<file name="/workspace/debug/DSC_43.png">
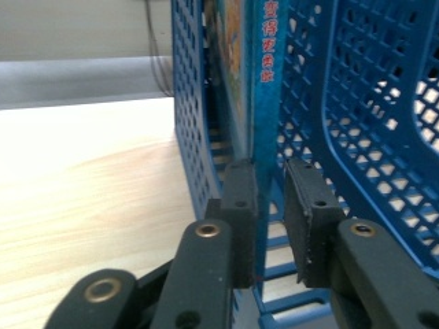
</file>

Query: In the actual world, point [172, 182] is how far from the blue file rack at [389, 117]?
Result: ~20.3 cm
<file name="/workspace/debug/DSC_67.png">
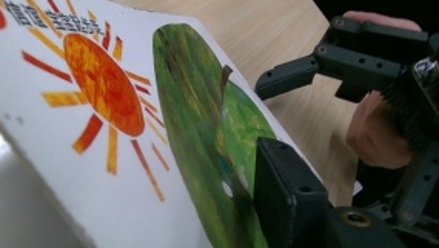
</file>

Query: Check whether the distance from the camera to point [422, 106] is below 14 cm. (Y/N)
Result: N
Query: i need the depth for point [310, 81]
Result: ~22.6 cm
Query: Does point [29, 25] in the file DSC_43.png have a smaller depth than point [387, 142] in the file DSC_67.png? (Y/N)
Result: N
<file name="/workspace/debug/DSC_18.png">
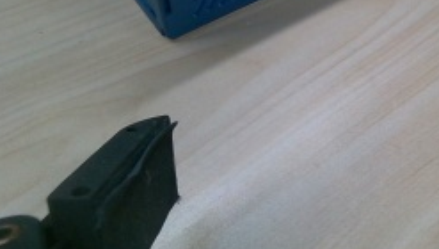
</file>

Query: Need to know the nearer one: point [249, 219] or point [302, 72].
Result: point [249, 219]
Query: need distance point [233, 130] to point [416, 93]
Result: ~8.2 cm
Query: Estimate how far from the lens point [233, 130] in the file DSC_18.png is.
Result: ~15.2 cm
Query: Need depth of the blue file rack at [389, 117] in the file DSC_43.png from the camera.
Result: ~24.6 cm
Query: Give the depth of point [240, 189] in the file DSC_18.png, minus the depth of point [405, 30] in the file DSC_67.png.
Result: -7.3 cm
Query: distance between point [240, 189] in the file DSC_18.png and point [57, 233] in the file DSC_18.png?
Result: ~7.9 cm
